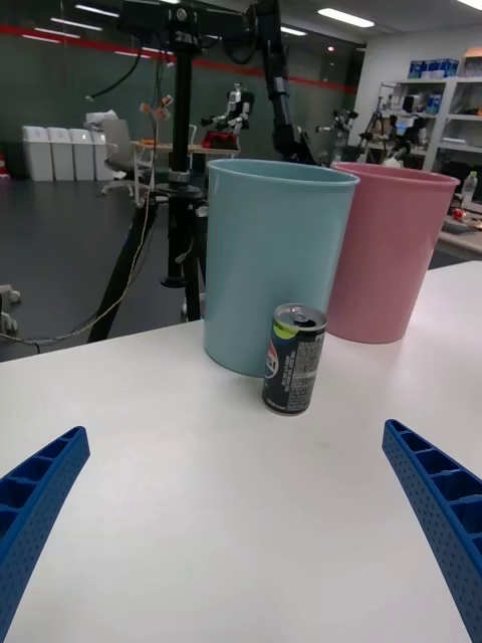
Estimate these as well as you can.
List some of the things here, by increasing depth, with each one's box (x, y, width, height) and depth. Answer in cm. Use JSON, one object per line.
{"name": "black soda can", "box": [262, 303, 64, 112], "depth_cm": 36.1}
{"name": "light blue bin", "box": [205, 159, 153, 218], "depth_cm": 37.6}
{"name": "pink bin", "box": [327, 163, 132, 181], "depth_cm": 47.3}
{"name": "gray office chair", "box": [101, 119, 50, 84], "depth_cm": 512.8}
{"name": "white bin", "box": [22, 126, 31, 55], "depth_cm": 542.5}
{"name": "white bin", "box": [47, 128, 27, 53], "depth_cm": 557.9}
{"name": "white bin", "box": [69, 129, 25, 52], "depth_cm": 574.5}
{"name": "white bin", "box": [92, 133, 21, 48], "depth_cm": 607.2}
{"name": "white shelving unit", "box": [382, 76, 100, 95], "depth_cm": 630.7}
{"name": "white shelving unit", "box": [424, 76, 58, 94], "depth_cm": 632.7}

